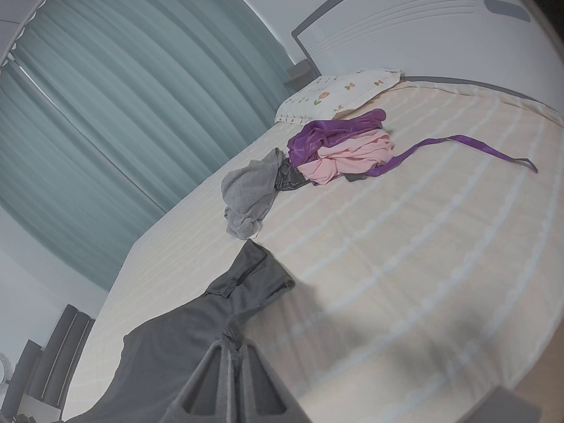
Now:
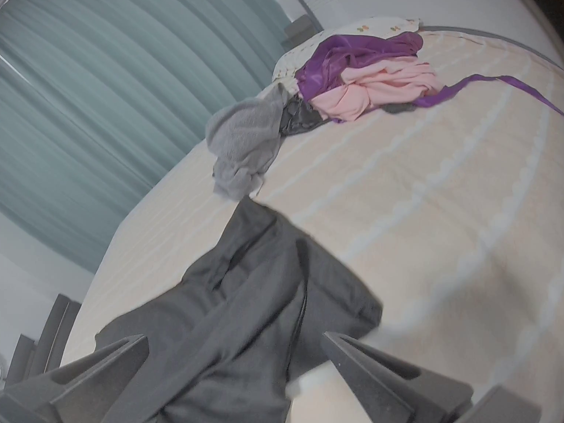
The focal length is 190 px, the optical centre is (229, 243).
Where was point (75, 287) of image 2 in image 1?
[83, 299]
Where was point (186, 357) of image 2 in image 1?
[209, 338]
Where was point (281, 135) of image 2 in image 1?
[276, 190]
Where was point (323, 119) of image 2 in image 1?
[305, 179]
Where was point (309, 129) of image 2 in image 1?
[295, 187]
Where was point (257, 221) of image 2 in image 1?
[255, 257]
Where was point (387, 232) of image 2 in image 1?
[324, 266]
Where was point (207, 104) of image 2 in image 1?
[217, 139]
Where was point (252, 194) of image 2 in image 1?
[252, 236]
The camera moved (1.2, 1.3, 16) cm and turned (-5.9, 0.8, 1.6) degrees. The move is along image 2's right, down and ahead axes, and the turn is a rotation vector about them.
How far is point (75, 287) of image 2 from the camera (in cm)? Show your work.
In image 1: (83, 299)
Lens distortion: too large to triangulate
Depth by eye ≈ 198.2 cm
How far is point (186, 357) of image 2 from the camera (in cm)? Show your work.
In image 1: (209, 338)
Lens distortion: too large to triangulate
Depth by eye ≈ 20.8 cm
